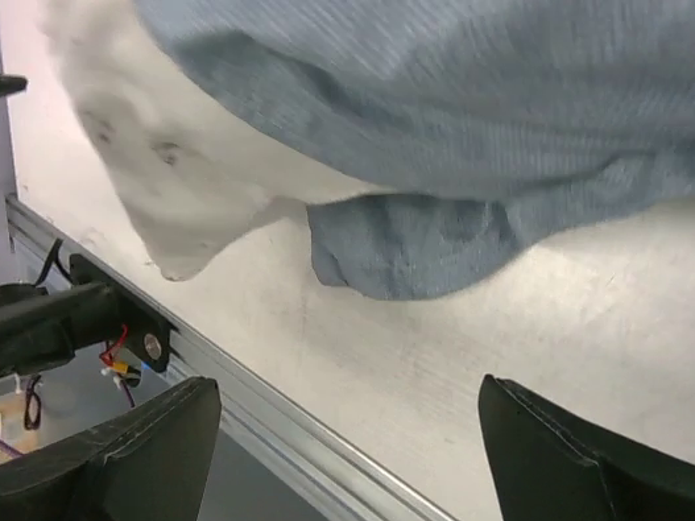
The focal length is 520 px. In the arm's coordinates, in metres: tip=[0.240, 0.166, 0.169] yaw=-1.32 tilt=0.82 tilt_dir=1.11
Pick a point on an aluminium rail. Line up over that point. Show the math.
Aluminium rail: at (327, 462)
Where the gripper would land: (546, 261)
Error right in the picture: about -0.156 m
Error up in the picture: about -0.203 m
Picture right, in the arm's axes = (cos(yaw), sin(yaw)) = (cos(-1.32), sin(-1.32)) = (0.248, -0.969)
Picture up, in the arm's axes = (-sin(yaw), cos(yaw)) = (0.969, 0.248)
Move = error right * picture right + error up * picture up = -0.156 * (0.248, -0.969) + (-0.203) * (0.969, 0.248) = (-0.235, 0.101) m
Goal = tip + move = (0.240, 0.166) + (-0.235, 0.101) = (0.005, 0.267) m
Length of the move = sqrt((-0.235)^2 + 0.101^2) = 0.256 m
Lined up before moving (within 0.02 m)? 0.256 >= 0.02, so no
